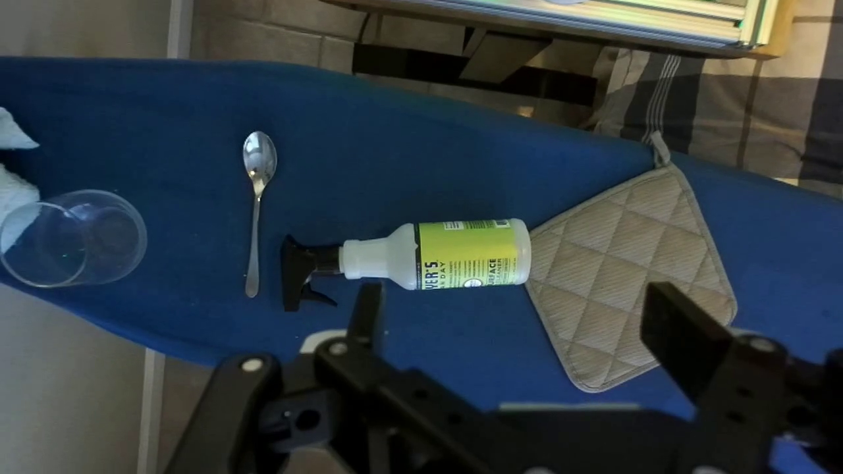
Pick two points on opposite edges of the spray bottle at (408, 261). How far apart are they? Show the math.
True size ≈ 24.6 cm
Edges: (282, 274), (530, 249)
Size in pixels = √((530 − 282)² + (274 − 249)²) = 249 px
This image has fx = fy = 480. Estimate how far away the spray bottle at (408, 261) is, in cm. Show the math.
Depth = focal length × true size ÷ size in pixels = 480 × 24.6 ÷ 249 = 47.4 cm
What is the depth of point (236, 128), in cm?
50.0
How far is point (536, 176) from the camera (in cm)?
52.4
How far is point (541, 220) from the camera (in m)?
0.531
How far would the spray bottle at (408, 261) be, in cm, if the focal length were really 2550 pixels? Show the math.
Depth = focal length × true size ÷ size in pixels = 2550 × 24.6 ÷ 249 = 251.9 cm
